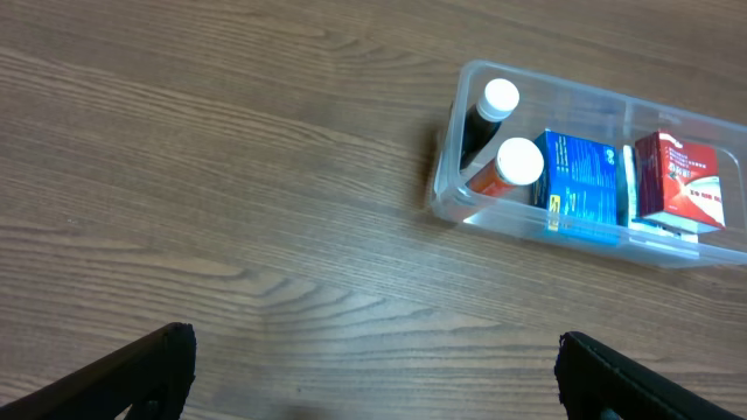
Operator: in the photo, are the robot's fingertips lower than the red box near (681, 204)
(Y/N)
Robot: Y.
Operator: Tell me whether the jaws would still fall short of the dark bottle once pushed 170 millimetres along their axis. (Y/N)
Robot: Y
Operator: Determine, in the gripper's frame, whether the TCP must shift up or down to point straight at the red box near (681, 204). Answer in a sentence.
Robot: In the gripper frame, the vertical direction toward the red box near (681, 204) is down.
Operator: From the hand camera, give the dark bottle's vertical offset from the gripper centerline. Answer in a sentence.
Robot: The TCP, moving up or down in the tool frame to center on the dark bottle, needs to go 15 millimetres up.
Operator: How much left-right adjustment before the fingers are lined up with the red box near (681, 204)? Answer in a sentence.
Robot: The left/right gap between the gripper fingers and the red box near (681, 204) measures 285 millimetres to the right.
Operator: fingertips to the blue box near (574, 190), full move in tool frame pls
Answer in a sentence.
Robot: In the tool frame, the offset from the fingertips to the blue box near (574, 190) is 202 millimetres to the right, 77 millimetres down and 282 millimetres forward.
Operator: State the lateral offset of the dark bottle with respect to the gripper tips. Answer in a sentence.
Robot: The off-center distance of the dark bottle from the gripper centerline is 98 millimetres to the right.
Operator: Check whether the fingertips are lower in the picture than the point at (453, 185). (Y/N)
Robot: Y.
